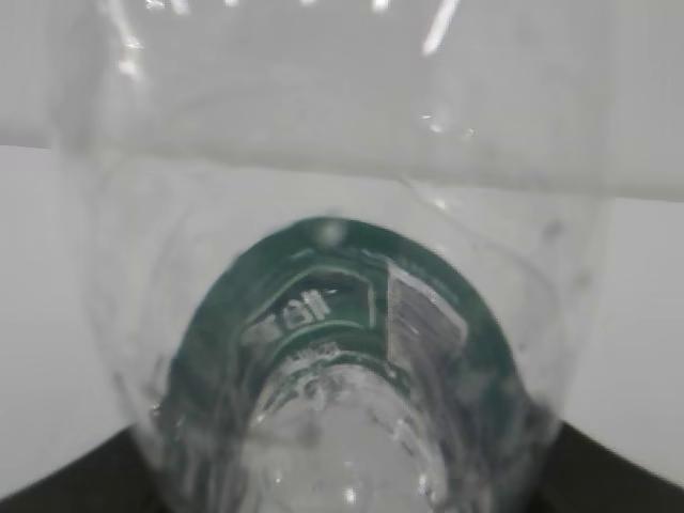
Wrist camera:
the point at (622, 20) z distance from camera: 320 millimeters
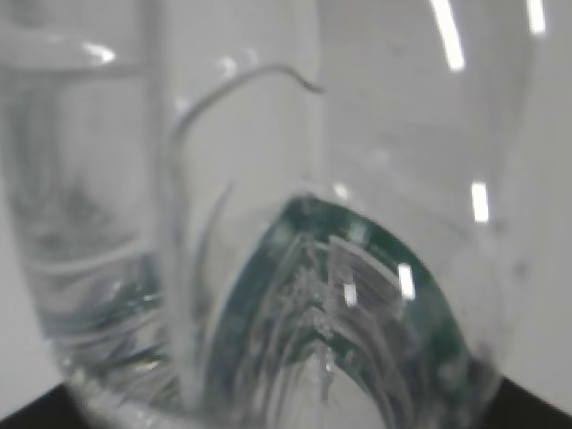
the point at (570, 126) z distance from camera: 295 millimeters
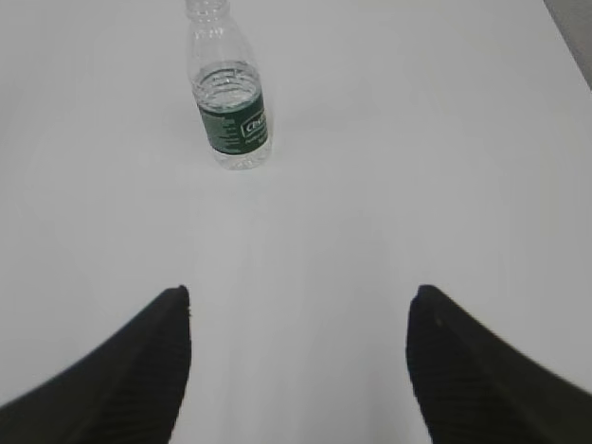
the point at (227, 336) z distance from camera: 372 millimeters
